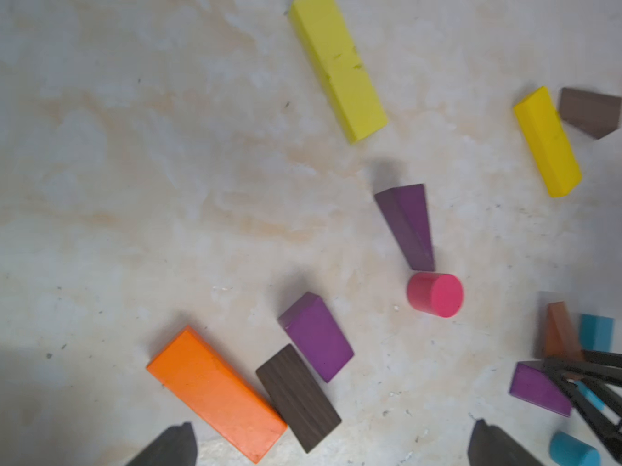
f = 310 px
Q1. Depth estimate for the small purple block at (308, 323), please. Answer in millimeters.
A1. 196 mm from the camera.

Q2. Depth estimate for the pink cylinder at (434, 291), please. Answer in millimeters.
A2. 217 mm from the camera.

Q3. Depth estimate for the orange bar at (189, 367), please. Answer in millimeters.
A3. 180 mm from the camera.

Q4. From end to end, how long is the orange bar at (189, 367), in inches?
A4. Looks like 3.5 in.

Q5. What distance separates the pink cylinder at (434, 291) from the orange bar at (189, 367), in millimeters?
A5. Close to 165 mm.

